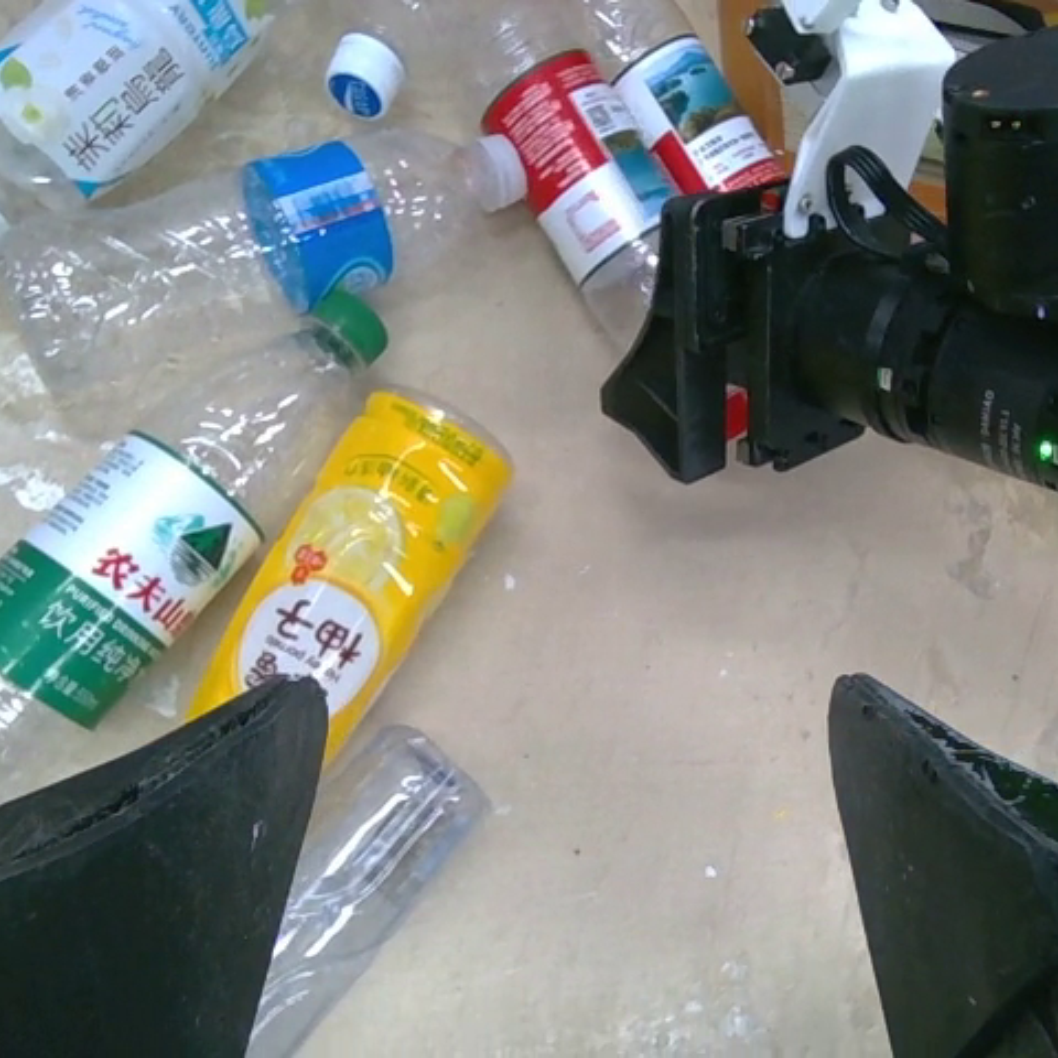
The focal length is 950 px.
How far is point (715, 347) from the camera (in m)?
0.328
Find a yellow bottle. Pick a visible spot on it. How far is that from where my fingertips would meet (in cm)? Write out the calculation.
Where the fingertips would meet: pixel (574, 692), depth: about 14.8 cm
Yellow bottle: pixel (358, 571), depth: about 34.8 cm
Ahead = object depth - fingertip depth = 34.8 - 14.8 = 20.0 cm
Right of the fingertips: about -8.9 cm
Down from the fingertips: about -1.2 cm
Total distance = sqrt(ahead^2 + right^2 + down^2) = sqrt(20.0^2 + (-8.9)^2 + (-1.2)^2) = 21.9 cm
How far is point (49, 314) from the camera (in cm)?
35.1
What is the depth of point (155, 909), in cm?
9.3
